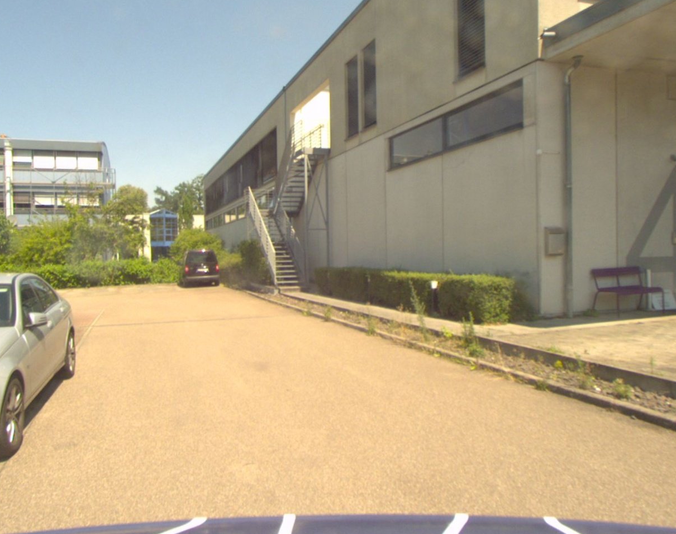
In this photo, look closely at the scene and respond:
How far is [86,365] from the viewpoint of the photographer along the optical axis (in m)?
7.80

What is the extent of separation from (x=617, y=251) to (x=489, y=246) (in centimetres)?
229

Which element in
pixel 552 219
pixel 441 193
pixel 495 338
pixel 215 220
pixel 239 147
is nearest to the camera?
pixel 495 338

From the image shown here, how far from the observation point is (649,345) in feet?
26.1

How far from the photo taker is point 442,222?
1234 centimetres

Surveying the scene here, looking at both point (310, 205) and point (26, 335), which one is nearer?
point (26, 335)

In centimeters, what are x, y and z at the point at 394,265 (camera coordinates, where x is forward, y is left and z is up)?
(1466, -150, 4)

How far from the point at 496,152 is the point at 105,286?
2258cm

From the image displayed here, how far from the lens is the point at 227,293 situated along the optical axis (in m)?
21.2

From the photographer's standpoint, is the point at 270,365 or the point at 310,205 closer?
the point at 270,365

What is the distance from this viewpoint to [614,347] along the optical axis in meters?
7.87

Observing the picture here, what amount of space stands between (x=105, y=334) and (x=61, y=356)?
17.5 feet

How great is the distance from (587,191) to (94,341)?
33.1 ft

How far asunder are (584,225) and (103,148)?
35.0 meters

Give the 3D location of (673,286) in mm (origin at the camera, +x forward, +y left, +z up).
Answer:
(10781, -6554, -375)

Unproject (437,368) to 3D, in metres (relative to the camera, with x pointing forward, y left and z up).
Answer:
(7.56, -1.39, -1.47)

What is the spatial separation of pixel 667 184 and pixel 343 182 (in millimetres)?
9645

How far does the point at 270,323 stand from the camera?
12.5 metres

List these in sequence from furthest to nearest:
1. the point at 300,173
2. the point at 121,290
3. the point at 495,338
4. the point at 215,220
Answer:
the point at 215,220
the point at 121,290
the point at 300,173
the point at 495,338

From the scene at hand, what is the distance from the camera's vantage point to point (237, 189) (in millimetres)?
37089

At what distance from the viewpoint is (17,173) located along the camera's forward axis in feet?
112

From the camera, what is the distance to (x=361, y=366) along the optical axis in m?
7.72

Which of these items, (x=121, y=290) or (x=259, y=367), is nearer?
(x=259, y=367)
